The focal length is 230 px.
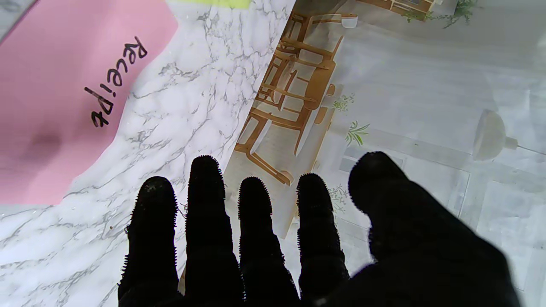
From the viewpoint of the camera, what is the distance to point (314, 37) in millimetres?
773

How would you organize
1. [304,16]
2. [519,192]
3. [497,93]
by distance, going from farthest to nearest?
[304,16] → [497,93] → [519,192]

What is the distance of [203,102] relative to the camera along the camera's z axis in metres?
0.294

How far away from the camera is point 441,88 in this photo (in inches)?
25.68

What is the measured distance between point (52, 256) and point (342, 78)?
2.502 ft

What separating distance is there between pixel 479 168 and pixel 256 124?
591 millimetres

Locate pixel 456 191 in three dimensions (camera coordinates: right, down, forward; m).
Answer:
(0.467, 0.086, 0.569)

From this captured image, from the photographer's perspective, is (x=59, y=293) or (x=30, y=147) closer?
(x=30, y=147)

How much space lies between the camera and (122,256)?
9.91 inches

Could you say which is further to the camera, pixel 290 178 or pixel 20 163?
pixel 290 178

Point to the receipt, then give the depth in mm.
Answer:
[56,98], 129 mm

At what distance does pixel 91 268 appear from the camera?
21.2cm

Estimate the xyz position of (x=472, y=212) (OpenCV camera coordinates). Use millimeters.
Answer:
(494, 136, 554)

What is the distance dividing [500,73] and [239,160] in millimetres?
757

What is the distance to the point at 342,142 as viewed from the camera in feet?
2.188

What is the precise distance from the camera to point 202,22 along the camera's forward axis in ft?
0.751

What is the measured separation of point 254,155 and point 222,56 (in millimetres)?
409

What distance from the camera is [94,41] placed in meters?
0.137
